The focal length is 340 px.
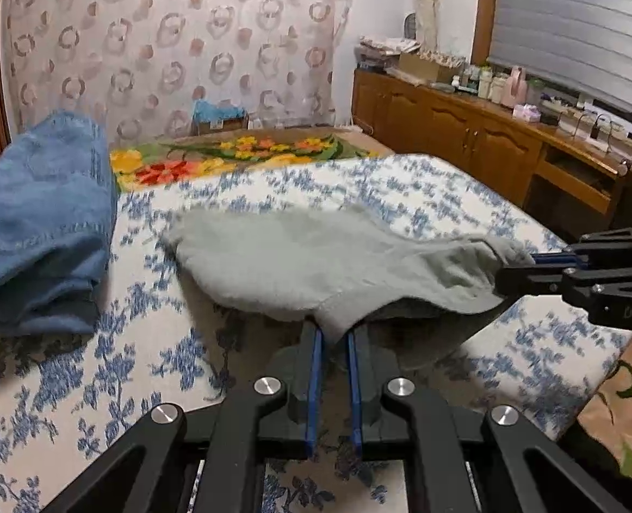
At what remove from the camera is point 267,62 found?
1819 mm

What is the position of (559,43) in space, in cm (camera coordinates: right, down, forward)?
(123.8, -108.7, 112.8)

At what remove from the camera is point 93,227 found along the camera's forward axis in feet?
0.751

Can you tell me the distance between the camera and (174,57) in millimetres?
1589

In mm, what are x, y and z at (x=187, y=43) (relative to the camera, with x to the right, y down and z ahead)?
(-768, -1221, 1569)

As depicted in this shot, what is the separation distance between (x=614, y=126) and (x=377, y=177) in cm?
143.5

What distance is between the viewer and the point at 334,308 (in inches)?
4.42

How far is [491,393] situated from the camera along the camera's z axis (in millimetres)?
206

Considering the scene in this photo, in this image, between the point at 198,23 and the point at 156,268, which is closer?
the point at 156,268

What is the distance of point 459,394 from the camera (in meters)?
0.208

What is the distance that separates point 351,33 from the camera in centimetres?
189.9

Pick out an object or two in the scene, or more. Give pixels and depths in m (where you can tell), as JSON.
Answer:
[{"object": "gray pants", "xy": [322, 256]}, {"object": "bed", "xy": [453, 196], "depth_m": 0.450}]

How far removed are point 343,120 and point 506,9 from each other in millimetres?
1366

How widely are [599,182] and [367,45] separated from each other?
63.72 inches

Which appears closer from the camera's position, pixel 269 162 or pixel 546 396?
pixel 546 396

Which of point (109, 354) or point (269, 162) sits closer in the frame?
point (109, 354)

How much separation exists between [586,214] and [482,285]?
54.24 inches

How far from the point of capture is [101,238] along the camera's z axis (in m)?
0.235
